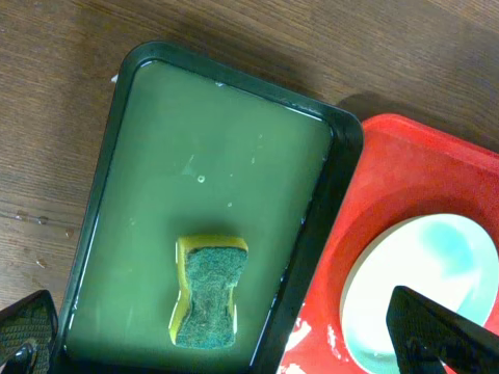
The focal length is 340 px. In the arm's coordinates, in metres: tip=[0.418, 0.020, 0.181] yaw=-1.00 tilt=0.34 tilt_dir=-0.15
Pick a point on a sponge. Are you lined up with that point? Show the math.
Sponge: at (213, 255)
Spot straight below the gripper: (170, 183)
Error right in the image: about 0.031 m
Error up in the image: about -0.054 m
Image right, in the arm's axes = (cos(yaw), sin(yaw)) = (cos(-1.00), sin(-1.00)) = (0.540, -0.841)
Image up, in the arm's axes = (-sin(yaw), cos(yaw)) = (0.841, 0.540)
Move = error right * image right + error up * image up = 0.031 * (0.540, -0.841) + (-0.054) * (0.841, 0.540) = (-0.029, -0.055) m
Goal = tip + move = (0.418, 0.020) + (-0.029, -0.055) = (0.389, -0.035) m
Length of the move = sqrt((-0.029)^2 + (-0.055)^2) = 0.062 m
Lined up (within 0.02 m)? 0.062 >= 0.02, so no
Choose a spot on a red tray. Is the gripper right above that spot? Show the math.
Red tray: at (425, 172)
Spot straight below the gripper: (170, 183)
Error right in the image: about 0.251 m
Error up in the image: about 0.002 m
Image right, in the arm's axes = (cos(yaw), sin(yaw)) = (cos(-1.00), sin(-1.00)) = (0.540, -0.841)
Image up, in the arm's axes = (-sin(yaw), cos(yaw)) = (0.841, 0.540)
Move = error right * image right + error up * image up = 0.251 * (0.540, -0.841) + 0.002 * (0.841, 0.540) = (0.137, -0.210) m
Goal = tip + move = (0.418, 0.020) + (0.137, -0.210) = (0.555, -0.190) m
Length of the move = sqrt(0.137^2 + (-0.210)^2) = 0.251 m
Lined up (within 0.02 m)? 0.251 >= 0.02, so no
